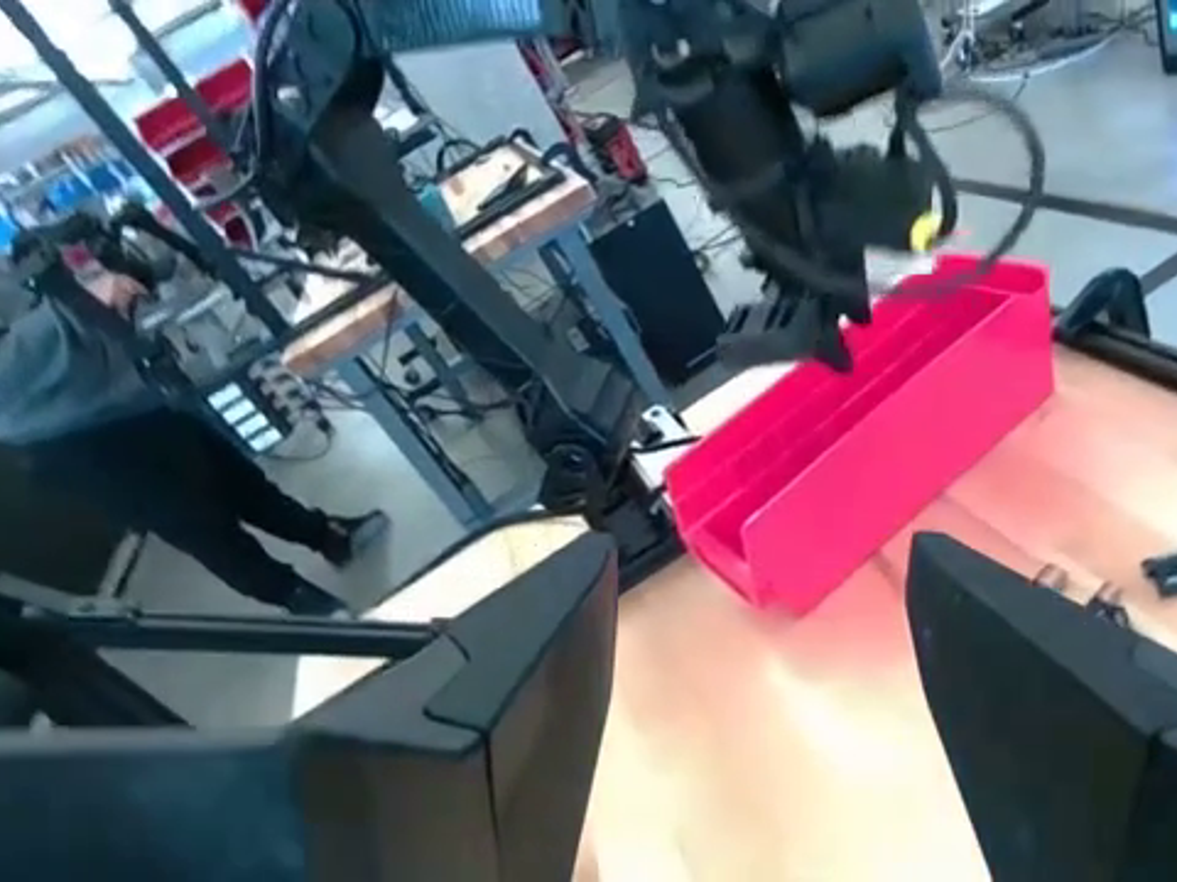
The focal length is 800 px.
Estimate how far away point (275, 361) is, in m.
1.927
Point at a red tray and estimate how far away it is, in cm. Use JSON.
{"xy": [798, 488], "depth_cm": 49.0}
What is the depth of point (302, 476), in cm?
335.6
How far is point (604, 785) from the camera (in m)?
0.498
